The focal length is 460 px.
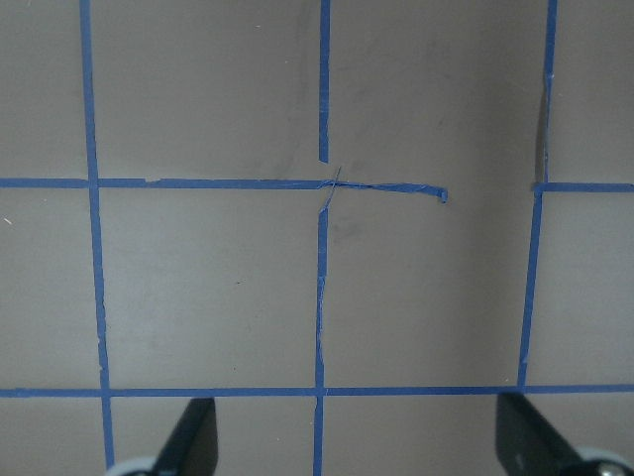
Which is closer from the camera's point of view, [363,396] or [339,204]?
[339,204]

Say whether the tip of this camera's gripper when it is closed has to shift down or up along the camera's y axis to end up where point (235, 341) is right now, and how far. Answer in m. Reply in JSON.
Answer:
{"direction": "down", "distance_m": 0.057}

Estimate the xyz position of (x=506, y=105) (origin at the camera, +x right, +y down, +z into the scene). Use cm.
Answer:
(20.1, -14.3, 49.1)

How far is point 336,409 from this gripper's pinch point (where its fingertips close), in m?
0.398

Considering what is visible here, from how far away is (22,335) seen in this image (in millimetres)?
508

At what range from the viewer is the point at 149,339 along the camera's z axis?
51.4 centimetres

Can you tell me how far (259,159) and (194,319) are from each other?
19.2cm

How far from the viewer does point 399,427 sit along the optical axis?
540 mm

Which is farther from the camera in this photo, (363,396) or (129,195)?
(363,396)

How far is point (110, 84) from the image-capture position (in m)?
0.473

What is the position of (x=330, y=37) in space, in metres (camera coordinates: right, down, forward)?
(0.012, -0.209, 0.474)

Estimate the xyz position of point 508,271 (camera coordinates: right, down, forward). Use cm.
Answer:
(21.4, 3.5, 51.8)

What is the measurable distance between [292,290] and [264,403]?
0.138 metres

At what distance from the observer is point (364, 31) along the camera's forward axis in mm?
474

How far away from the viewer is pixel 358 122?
1.600ft

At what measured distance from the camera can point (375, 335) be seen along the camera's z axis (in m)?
0.523

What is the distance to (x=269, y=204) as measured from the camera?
0.497 metres

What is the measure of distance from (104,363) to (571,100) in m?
0.588

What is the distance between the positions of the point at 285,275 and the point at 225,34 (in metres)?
0.259

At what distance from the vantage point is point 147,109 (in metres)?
0.478

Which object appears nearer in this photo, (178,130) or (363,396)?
(178,130)

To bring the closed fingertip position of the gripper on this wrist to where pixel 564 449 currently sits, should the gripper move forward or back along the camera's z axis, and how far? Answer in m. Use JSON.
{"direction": "back", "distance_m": 0.049}

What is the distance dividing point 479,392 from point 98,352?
0.439 m

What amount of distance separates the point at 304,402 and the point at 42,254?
333mm

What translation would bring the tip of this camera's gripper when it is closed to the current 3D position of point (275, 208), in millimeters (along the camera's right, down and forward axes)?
(-58, -91, 337)
